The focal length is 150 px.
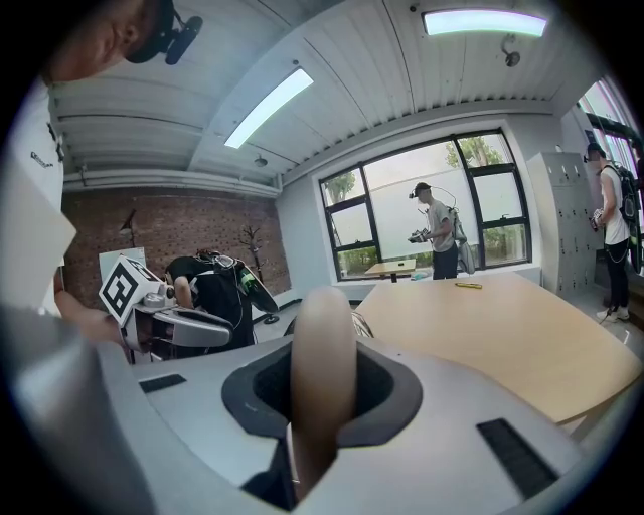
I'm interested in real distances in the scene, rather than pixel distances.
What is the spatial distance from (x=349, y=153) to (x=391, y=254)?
188.7 centimetres

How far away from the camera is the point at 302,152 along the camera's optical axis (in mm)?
2316

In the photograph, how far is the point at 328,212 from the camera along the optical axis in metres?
2.916

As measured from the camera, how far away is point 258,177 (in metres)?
2.742

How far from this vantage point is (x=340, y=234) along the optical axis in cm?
290.9

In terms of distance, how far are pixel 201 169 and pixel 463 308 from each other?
134.75 inches

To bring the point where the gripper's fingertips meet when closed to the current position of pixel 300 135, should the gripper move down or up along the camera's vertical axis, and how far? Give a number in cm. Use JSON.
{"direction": "up", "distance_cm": 188.6}

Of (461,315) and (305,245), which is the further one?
(305,245)

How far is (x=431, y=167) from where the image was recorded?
192.4cm

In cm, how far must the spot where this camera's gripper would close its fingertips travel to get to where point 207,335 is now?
14.4

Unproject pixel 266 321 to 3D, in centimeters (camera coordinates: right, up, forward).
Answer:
(-109.4, -115.7, 258.3)

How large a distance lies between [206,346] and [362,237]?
2724 millimetres

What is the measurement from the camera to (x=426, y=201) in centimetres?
148.9

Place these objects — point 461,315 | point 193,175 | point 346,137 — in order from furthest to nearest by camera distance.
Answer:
point 346,137 > point 193,175 > point 461,315

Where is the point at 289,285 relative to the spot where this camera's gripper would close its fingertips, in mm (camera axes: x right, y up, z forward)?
(-825, -557, 3299)

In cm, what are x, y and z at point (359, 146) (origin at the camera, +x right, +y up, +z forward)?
(55.1, 181.9, 210.7)

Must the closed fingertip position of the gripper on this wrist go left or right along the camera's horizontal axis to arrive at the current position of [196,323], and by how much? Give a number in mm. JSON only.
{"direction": "left", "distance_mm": 150}

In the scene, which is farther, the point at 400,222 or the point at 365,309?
the point at 400,222

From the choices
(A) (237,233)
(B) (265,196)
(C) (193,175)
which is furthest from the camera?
(B) (265,196)

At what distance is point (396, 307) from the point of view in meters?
0.697

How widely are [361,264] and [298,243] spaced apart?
1.358 meters

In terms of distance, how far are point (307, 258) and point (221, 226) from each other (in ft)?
5.567

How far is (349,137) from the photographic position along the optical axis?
2100mm

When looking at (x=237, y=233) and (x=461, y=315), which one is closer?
(x=461, y=315)

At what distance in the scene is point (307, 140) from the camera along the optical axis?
2023 millimetres

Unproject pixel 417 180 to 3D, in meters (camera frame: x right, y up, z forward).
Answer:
(1.473, 1.261, 2.083)

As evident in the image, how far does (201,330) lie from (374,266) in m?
2.230
